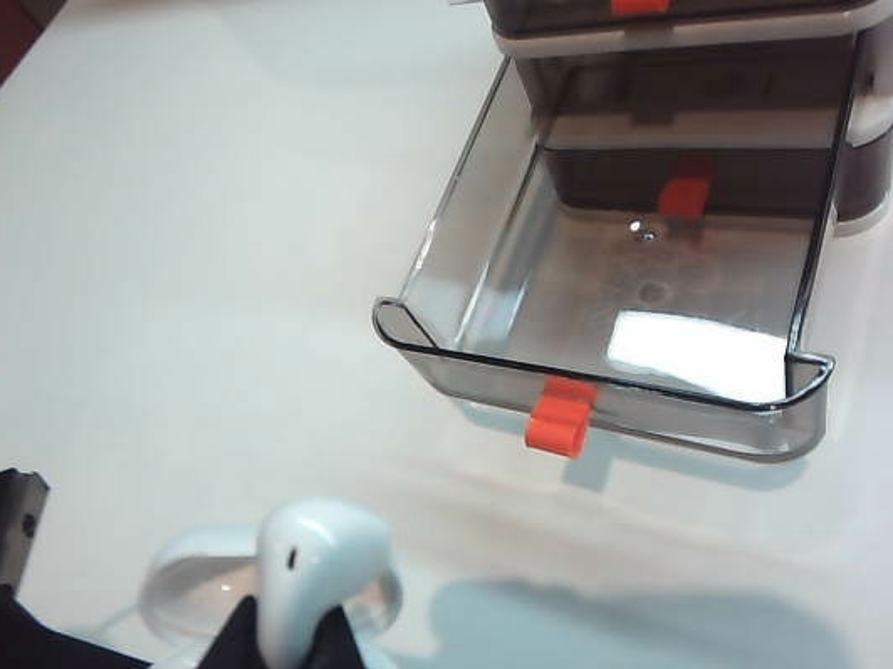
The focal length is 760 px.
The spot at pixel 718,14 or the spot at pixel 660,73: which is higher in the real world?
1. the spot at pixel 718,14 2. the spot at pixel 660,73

1.

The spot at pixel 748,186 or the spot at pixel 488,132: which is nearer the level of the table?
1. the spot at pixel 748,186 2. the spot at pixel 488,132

1.

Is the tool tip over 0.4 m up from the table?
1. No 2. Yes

1.

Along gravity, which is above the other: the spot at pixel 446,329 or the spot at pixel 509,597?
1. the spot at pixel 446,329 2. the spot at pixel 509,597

1.

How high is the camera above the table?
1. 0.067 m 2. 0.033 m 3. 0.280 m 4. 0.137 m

3.

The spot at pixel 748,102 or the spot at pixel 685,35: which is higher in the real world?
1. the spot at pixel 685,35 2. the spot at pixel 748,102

1.

